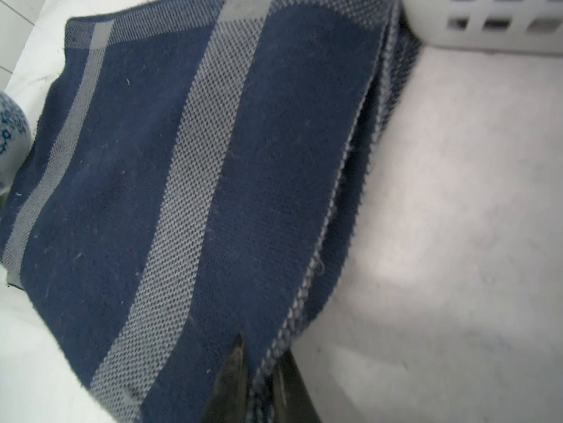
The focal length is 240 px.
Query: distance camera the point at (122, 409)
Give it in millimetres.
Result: 109
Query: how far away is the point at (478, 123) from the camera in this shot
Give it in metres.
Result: 0.094
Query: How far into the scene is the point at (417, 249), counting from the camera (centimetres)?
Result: 9.3
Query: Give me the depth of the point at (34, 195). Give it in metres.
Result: 0.186
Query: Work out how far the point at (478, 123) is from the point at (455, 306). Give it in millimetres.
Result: 63
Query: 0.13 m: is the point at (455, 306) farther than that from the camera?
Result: No.
